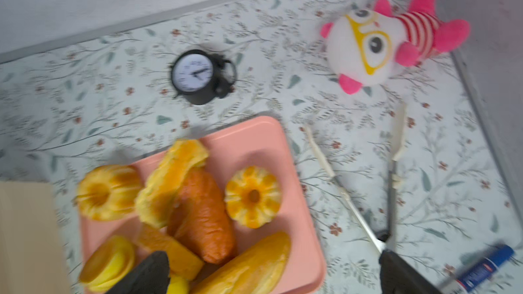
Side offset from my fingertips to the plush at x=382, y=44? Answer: 15.9 cm to the right
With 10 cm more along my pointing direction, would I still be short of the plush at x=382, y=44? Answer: yes
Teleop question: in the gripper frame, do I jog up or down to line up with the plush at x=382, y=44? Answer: up
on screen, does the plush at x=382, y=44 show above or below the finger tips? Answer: above
